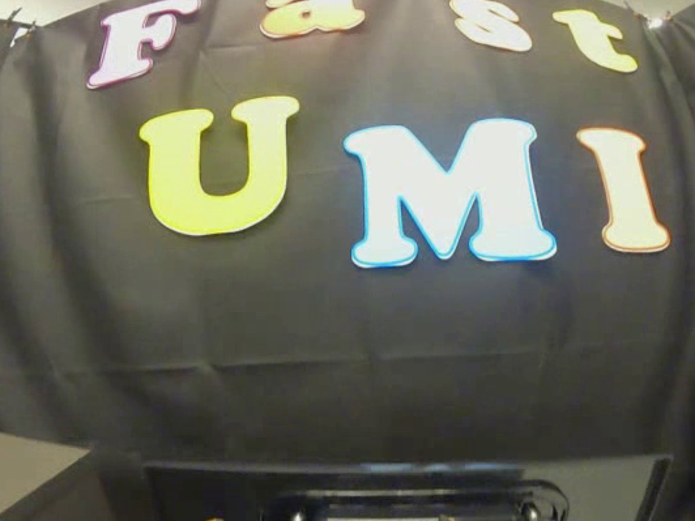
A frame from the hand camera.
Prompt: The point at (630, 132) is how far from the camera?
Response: The range from the camera to the point at (630, 132) is 0.711 m.

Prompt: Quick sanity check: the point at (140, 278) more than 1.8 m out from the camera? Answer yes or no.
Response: no

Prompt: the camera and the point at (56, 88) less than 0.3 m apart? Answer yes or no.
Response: no

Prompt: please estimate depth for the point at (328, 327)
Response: From the viewpoint of this photo, the point at (328, 327) is 0.732 m away.

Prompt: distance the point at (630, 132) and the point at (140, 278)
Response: The Euclidean distance from the point at (630, 132) to the point at (140, 278) measures 1.033 m.

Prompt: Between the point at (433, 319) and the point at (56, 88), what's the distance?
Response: The point at (433, 319) and the point at (56, 88) sit about 1.032 m from each other.

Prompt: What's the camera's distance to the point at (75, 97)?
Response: Looking through the camera, the point at (75, 97) is about 0.772 m away.

